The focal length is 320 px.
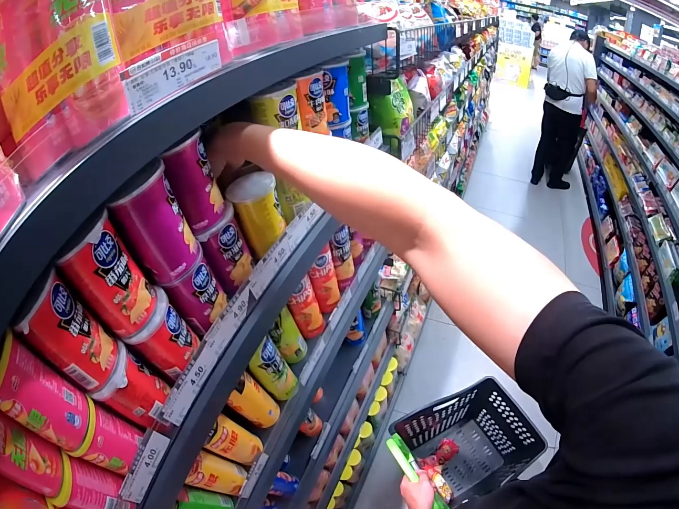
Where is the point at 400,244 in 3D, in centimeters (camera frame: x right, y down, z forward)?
(5.3, -0.9, 27.6)

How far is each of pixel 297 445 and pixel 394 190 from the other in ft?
2.503

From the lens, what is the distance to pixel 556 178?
2596 millimetres

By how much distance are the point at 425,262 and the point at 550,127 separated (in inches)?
112.05

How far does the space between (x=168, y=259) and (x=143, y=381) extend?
0.419 feet

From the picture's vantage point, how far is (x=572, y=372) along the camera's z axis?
0.493ft

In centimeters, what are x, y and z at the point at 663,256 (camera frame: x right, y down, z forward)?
(164.3, -1.5, 102.7)

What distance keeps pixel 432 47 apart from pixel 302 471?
1292 mm

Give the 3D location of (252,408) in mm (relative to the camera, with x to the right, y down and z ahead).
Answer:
(-157, 255, 490)

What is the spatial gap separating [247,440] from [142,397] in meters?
0.262

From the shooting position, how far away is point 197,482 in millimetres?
347

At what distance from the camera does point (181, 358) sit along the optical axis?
31.4cm

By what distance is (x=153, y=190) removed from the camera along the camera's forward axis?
0.260 m

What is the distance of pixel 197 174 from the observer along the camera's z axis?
327 mm

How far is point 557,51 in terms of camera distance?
1.846m

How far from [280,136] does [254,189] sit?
0.120m

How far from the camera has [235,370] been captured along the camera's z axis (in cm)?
38.1

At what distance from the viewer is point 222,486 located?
0.395 meters
